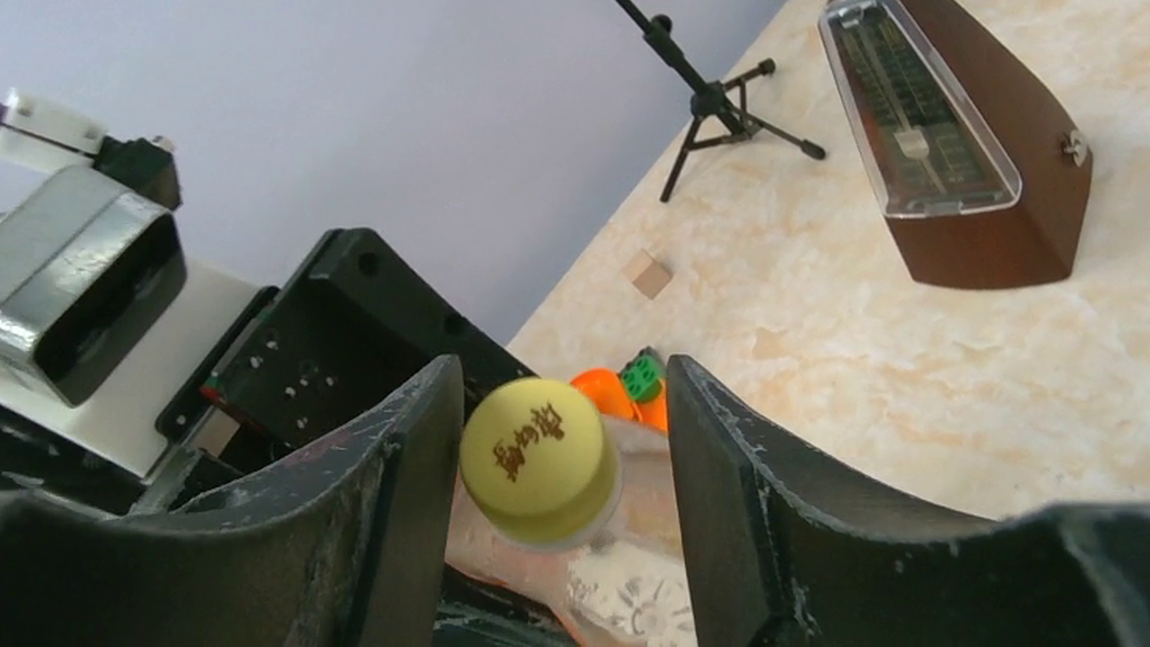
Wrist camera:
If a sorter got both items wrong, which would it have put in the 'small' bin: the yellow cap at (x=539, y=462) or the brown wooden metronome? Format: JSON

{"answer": "the brown wooden metronome"}

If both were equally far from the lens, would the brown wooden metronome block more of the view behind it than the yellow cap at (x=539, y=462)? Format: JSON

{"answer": "yes"}

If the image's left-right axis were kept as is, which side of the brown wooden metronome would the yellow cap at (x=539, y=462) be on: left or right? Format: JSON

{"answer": "left"}

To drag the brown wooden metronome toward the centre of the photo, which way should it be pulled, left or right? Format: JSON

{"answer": "left"}

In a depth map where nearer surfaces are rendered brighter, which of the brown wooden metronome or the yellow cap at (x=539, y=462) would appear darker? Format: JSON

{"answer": "the brown wooden metronome"}

